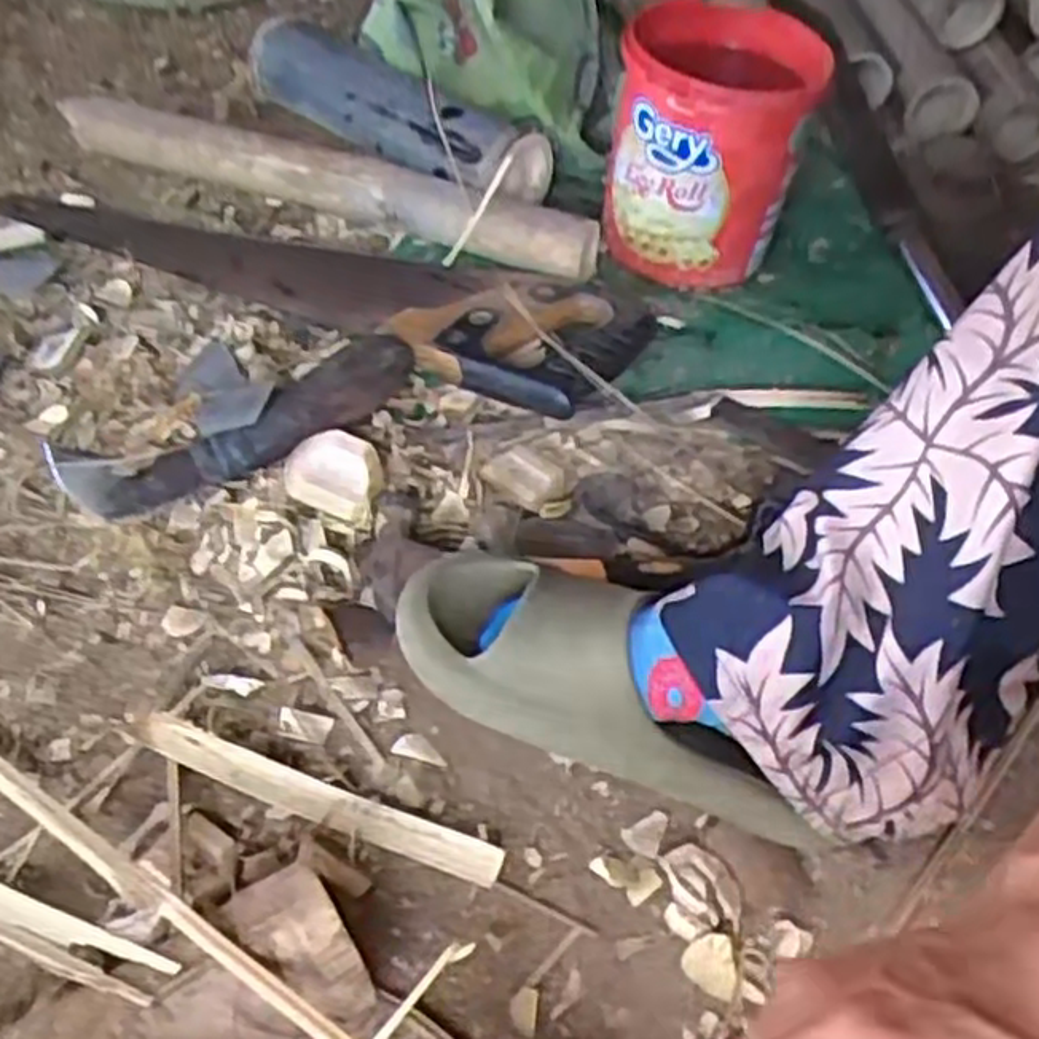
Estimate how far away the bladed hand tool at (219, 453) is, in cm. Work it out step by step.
Edges: (60, 486), (415, 365)
Real size parallel to the image plane ≈ 22.7 cm
Size in pixels = √((415 − 60)² + (486 − 365)²) = 375 px
Focal length ≈ 1060 px
Distance from the camera = focal length × real size / size in pixels = 1060 × 22.7 / 375 = 64.2 cm
